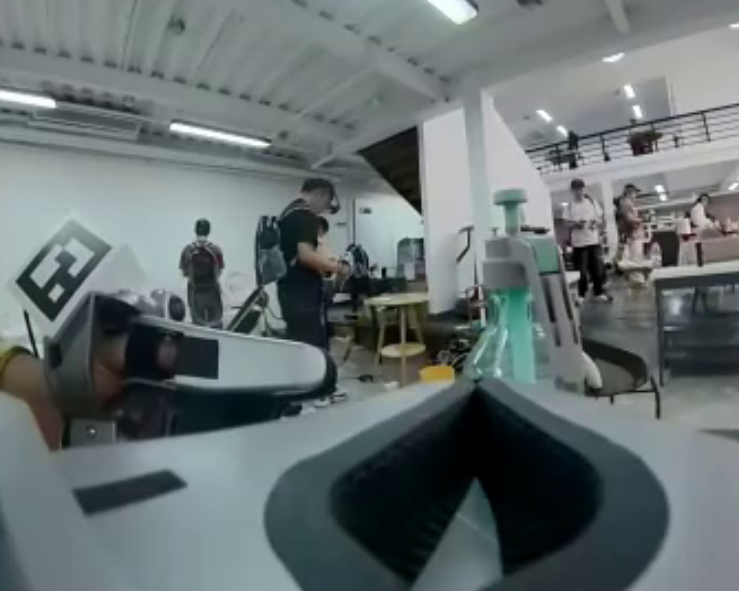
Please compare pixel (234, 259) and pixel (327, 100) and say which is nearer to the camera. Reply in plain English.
Pixel (327, 100) sits closer.

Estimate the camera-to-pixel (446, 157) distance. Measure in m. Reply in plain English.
The depth is 3.71 metres.

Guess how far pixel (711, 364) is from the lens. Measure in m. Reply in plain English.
It's roughly 1.64 metres from the lens.

